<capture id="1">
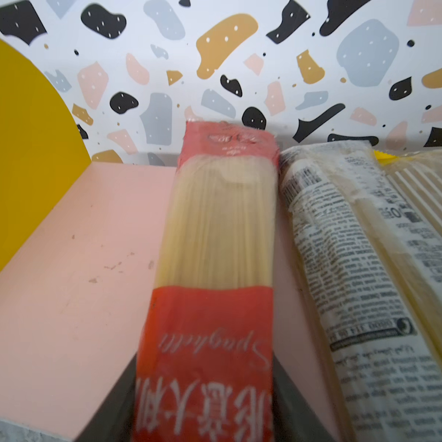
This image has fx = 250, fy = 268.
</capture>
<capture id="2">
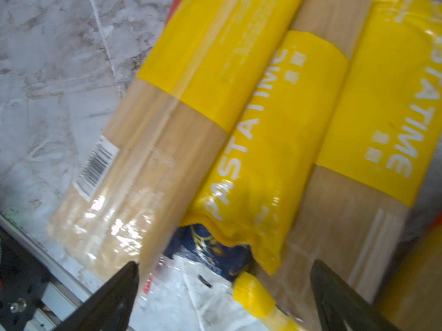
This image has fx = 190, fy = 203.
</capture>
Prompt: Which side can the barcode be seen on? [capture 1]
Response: right

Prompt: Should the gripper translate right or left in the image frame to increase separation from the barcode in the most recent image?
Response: right

